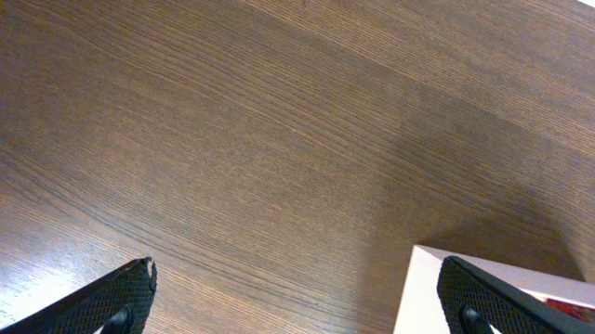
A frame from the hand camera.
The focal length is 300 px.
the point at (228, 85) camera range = 31.2 cm.
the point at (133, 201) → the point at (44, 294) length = 13.1 cm.
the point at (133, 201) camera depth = 30.8 cm.
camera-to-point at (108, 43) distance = 31.2 cm.
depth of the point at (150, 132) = 31.0 cm.
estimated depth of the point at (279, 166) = 31.1 cm.
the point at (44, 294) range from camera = 30.5 cm.
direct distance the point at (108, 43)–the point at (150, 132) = 10.4 cm.
